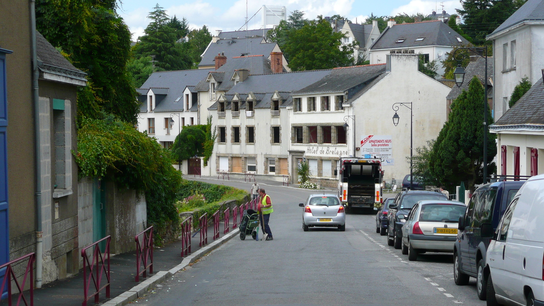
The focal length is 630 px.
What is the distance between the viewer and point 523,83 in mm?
25938

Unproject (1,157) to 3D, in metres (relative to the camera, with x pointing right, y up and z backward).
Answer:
(-4.22, -0.06, -9.88)

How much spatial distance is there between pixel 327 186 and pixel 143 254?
1766 inches

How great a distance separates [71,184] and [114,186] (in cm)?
299

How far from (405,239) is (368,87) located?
39.0m

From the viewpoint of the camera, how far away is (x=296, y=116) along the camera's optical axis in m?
60.3

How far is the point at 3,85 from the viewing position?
10.1 metres

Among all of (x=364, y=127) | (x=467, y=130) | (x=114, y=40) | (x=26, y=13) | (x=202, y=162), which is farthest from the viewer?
(x=202, y=162)

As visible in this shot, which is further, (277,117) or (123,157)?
(277,117)

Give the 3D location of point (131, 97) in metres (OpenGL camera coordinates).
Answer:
(-5.22, 2.07, -23.53)

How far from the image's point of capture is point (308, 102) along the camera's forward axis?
58.9 meters

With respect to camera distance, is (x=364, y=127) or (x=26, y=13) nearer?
(x=26, y=13)

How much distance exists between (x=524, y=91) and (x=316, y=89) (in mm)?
33457

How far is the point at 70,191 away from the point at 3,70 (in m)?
3.39

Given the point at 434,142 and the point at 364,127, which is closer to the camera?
the point at 434,142

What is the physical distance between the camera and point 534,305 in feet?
23.8

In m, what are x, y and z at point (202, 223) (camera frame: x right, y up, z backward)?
(-2.13, -2.15, -19.41)

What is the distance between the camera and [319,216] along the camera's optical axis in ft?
83.9

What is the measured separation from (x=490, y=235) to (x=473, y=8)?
247 feet

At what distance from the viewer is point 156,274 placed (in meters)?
12.9

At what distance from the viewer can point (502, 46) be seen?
2872cm

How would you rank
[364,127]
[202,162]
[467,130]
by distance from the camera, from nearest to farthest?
[467,130] < [364,127] < [202,162]

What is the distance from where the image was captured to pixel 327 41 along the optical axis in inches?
3083
